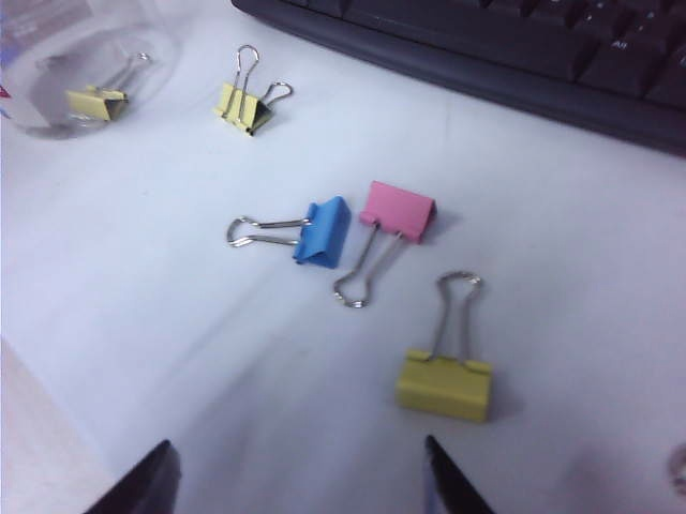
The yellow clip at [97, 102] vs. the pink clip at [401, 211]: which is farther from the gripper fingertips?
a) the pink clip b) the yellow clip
b)
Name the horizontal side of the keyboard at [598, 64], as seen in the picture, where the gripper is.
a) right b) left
b)
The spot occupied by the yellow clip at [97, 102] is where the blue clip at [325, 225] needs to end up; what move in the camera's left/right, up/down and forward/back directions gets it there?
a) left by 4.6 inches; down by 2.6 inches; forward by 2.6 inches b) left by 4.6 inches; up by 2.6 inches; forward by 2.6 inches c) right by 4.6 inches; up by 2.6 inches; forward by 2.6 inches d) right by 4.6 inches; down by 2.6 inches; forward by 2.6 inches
b)
